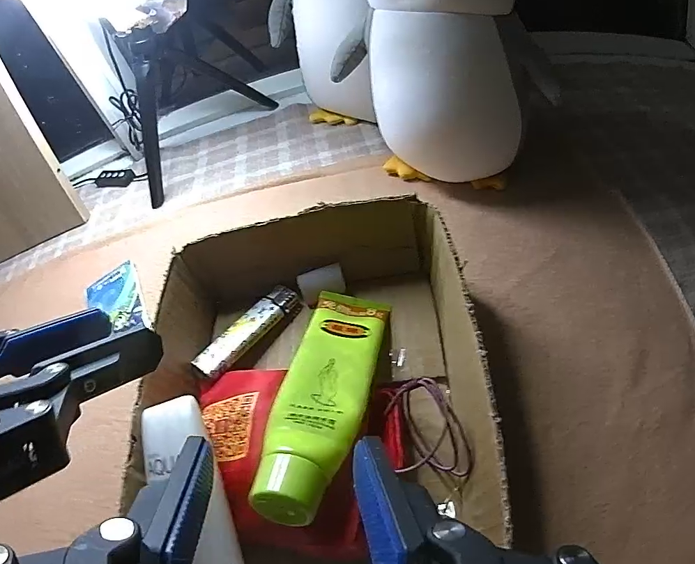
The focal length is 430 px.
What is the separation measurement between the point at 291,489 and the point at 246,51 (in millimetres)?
503

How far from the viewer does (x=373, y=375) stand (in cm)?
21.9

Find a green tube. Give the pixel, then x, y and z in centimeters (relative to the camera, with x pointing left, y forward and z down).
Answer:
(327, 390), at (0.9, 20.4, 5.2)

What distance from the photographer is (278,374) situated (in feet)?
0.753

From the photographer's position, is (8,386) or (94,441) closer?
(8,386)

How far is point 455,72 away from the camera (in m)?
0.258

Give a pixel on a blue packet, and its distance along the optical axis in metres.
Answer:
(118, 293), 0.348 metres

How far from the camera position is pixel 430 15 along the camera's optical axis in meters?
0.238

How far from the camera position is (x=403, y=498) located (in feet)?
0.281

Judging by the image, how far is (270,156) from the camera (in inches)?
17.25

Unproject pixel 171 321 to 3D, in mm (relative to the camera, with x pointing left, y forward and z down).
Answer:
(108, 249, 23)

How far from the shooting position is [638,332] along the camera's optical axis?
237 mm

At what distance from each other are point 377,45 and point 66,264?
38.8cm

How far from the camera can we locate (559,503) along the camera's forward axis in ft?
0.620

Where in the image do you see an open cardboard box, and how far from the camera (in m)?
(300, 244), 0.276 m

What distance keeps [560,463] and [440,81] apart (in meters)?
0.246

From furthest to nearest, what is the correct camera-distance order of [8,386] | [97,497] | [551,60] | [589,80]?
[551,60] → [589,80] → [97,497] → [8,386]

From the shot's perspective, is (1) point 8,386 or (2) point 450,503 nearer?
(1) point 8,386

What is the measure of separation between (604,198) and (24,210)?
628mm

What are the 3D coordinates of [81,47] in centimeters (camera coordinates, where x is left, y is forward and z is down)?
(29.7, 38.4, -29.6)
